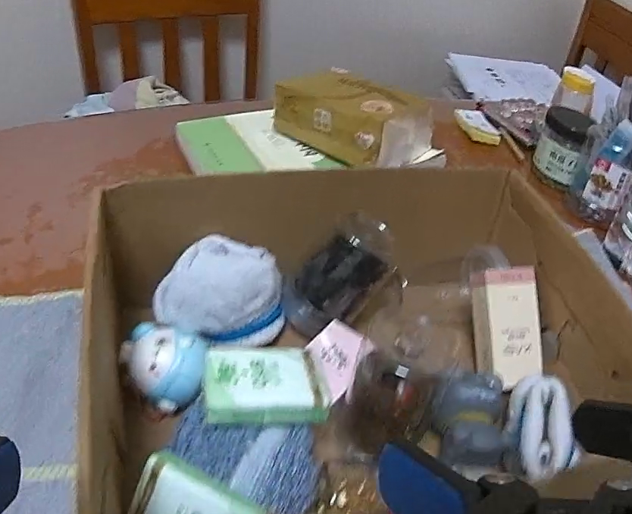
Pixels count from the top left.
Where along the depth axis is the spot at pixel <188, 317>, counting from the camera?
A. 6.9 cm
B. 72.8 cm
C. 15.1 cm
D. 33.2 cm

D

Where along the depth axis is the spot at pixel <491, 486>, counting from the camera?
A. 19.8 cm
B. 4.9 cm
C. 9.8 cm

C

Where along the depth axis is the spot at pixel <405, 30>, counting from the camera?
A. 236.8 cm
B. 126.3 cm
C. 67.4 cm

B

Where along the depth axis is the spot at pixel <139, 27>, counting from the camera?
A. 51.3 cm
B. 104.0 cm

B

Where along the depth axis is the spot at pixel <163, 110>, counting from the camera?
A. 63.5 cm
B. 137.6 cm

A

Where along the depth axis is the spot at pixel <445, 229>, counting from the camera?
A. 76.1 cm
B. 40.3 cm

B

